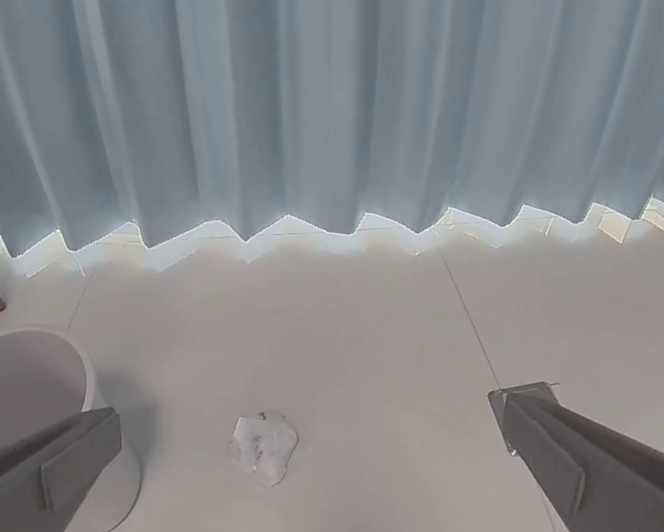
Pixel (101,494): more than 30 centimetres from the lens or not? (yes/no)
yes

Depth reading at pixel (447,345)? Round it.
74 centimetres

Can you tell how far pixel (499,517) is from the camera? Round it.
52 centimetres

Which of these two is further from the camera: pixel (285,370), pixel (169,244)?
pixel (169,244)

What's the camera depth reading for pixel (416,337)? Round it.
76 centimetres

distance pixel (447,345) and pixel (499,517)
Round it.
30 centimetres

